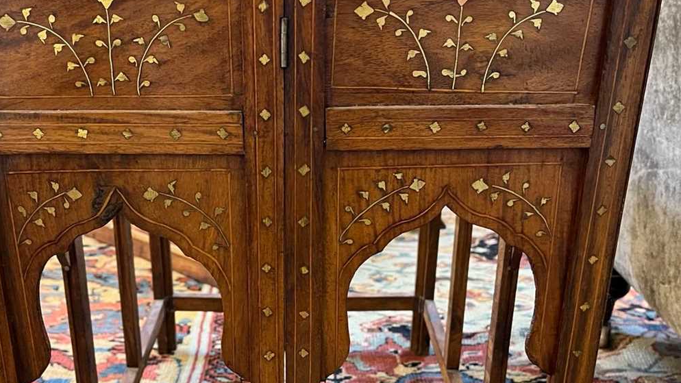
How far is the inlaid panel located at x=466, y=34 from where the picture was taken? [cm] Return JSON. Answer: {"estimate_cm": 70.0}
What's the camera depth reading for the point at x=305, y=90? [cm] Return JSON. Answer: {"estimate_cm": 70.9}
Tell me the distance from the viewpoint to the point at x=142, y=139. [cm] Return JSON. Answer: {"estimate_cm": 72.2}
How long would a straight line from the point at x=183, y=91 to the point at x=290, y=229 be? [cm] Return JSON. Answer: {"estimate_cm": 11.5}
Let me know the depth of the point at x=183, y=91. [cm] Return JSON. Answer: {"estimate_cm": 71.6}
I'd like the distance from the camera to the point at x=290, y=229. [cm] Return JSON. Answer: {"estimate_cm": 74.9}
